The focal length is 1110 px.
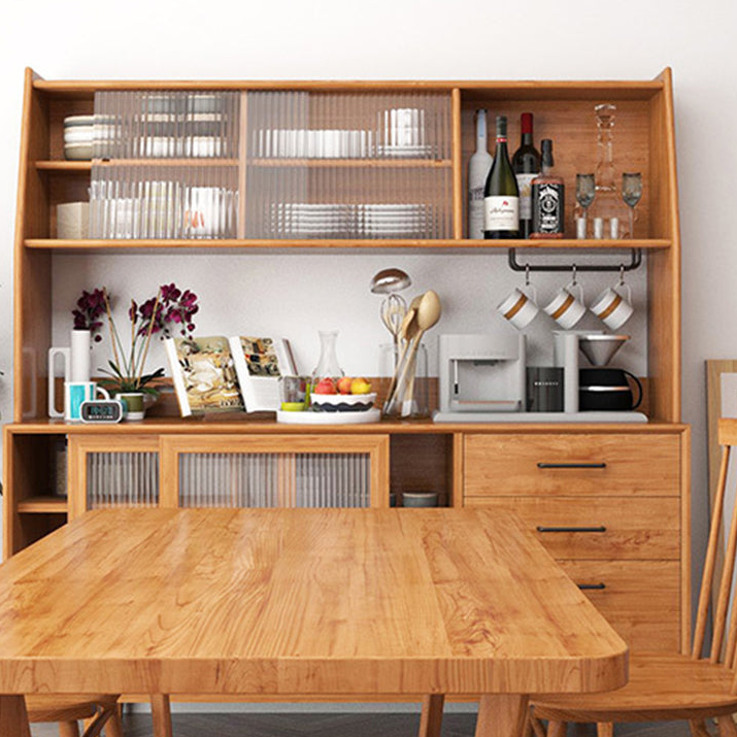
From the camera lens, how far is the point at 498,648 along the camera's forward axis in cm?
118

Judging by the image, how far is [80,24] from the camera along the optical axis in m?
3.80

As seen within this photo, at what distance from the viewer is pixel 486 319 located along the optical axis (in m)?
3.80

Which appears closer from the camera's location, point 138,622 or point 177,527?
point 138,622

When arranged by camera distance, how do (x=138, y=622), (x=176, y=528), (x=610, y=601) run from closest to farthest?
1. (x=138, y=622)
2. (x=176, y=528)
3. (x=610, y=601)

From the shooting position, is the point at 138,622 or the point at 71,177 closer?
the point at 138,622

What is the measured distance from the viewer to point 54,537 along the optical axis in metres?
1.95

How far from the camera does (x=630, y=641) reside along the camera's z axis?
3.32 metres

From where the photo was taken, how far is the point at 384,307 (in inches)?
146

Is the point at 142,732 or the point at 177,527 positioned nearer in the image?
the point at 177,527

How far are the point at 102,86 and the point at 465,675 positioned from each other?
2828 mm

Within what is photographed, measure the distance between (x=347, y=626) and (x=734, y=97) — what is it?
10.1ft

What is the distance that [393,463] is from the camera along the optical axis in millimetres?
3755

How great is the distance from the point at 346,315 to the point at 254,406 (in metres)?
0.47

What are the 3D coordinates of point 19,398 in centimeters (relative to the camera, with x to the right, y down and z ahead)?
(-108, 9, 344)

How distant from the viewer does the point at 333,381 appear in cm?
351

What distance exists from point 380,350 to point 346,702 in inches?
45.5

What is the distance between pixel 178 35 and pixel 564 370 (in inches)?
68.3

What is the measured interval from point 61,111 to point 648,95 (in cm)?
197

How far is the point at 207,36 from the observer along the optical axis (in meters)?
3.80

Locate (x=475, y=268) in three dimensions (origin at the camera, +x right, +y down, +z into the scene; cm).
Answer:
(37, -34, 380)

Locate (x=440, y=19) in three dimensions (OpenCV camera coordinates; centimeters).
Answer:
(25, -120, 381)

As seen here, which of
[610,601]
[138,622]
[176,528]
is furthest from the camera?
[610,601]
